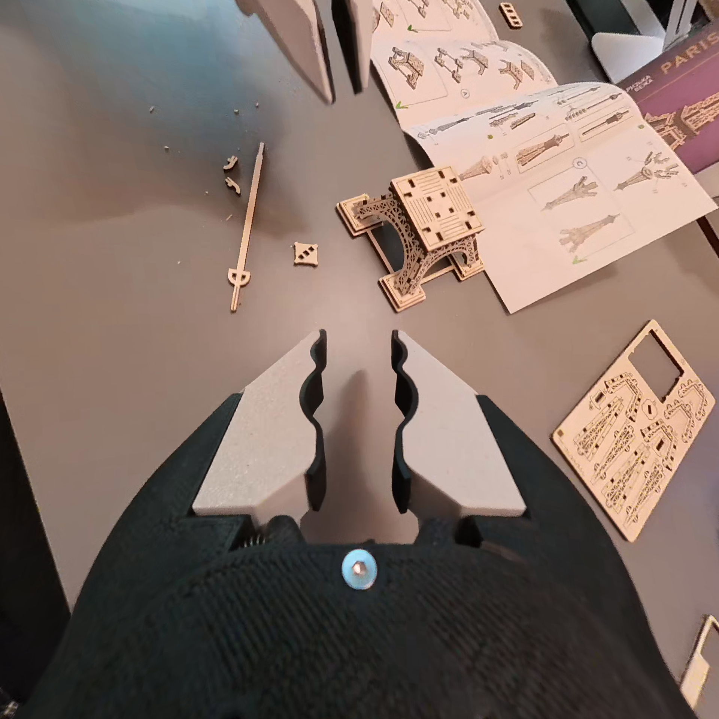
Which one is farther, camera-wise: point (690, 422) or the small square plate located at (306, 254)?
point (690, 422)
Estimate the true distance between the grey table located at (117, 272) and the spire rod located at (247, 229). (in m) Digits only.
0.072
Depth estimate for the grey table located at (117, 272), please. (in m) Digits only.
0.159
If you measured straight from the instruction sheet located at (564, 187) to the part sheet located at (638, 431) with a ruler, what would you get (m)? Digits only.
0.195
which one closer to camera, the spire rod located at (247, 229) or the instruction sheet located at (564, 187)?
spire rod
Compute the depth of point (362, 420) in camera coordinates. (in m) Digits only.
0.178
